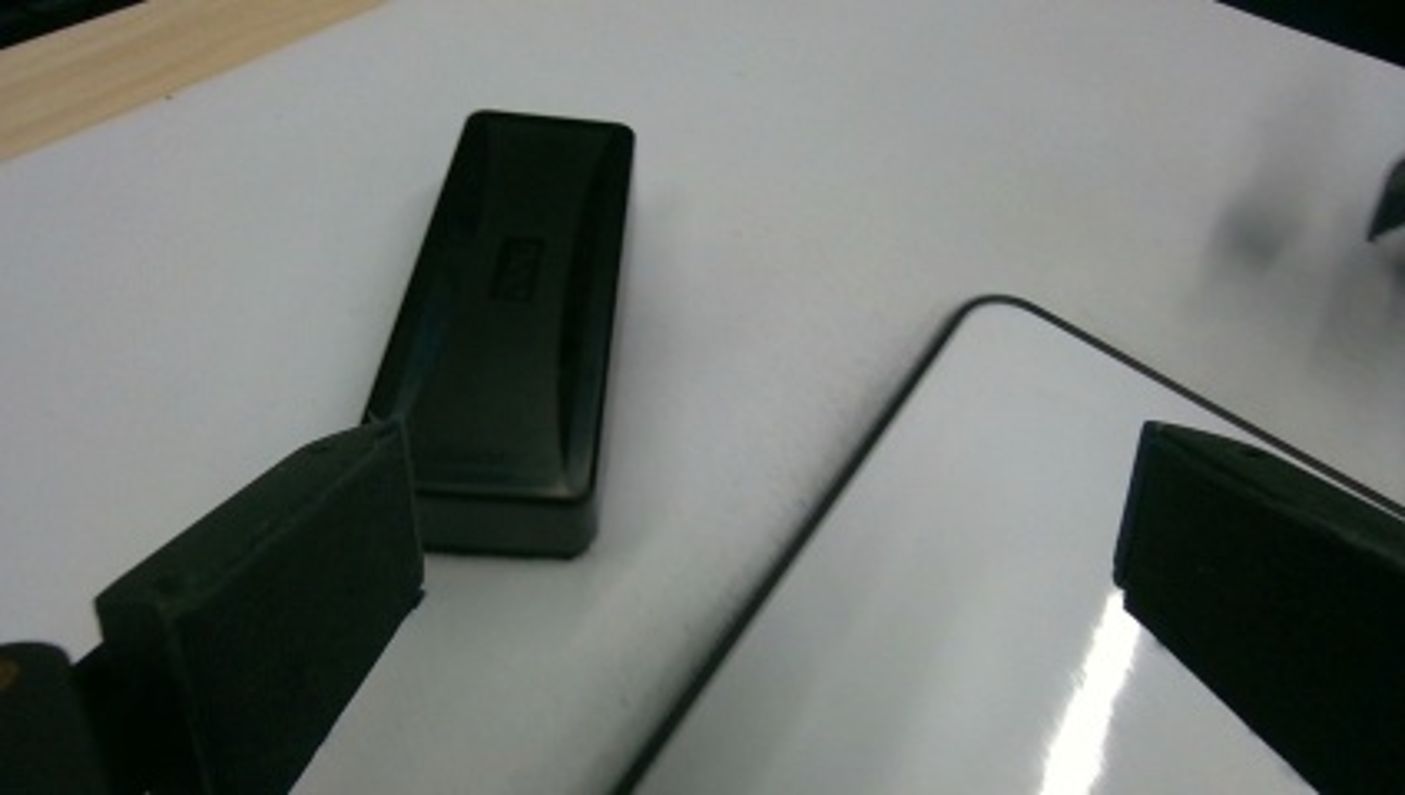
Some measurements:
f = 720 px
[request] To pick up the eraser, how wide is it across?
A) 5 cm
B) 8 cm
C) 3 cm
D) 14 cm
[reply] A
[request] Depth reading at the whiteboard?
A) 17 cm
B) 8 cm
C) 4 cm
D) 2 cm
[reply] A
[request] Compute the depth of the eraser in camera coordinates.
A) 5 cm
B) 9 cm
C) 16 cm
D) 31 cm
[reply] C
